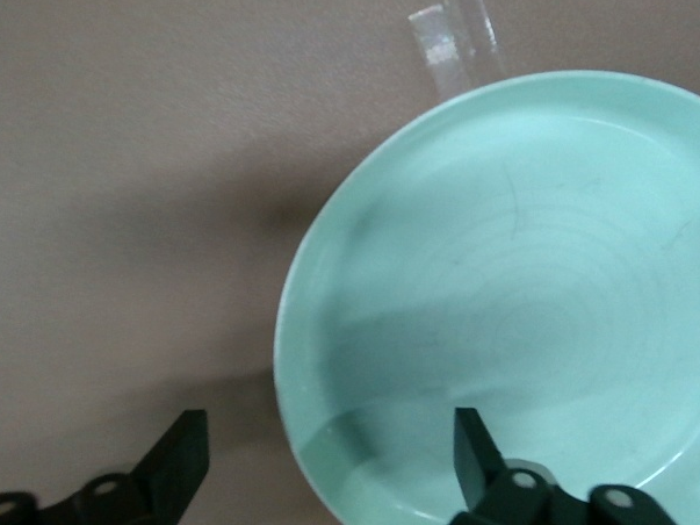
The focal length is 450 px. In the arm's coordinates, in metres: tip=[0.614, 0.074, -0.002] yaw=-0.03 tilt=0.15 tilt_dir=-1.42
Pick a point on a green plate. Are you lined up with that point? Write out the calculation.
Green plate: pixel (506, 306)
Going straight down, the gripper lands at: (330, 421)
Offset right in the picture: about 0.063 m
Offset up in the picture: about 0.043 m
Picture right, in the arm's axes = (cos(yaw), sin(yaw)) = (cos(-0.03), sin(-0.03)) = (1.000, -0.030)
Picture up, in the arm's axes = (-sin(yaw), cos(yaw)) = (0.030, 1.000)
Move = offset right * picture right + offset up * picture up = 0.063 * (1.000, -0.030) + 0.043 * (0.030, 1.000) = (0.064, 0.041) m
Target = tip + move = (0.614, 0.074) + (0.064, 0.041) = (0.678, 0.115) m
Length of the move = sqrt(0.064^2 + 0.041^2) = 0.076 m
Lined up (within 0.02 m)? 0.076 >= 0.02, so no
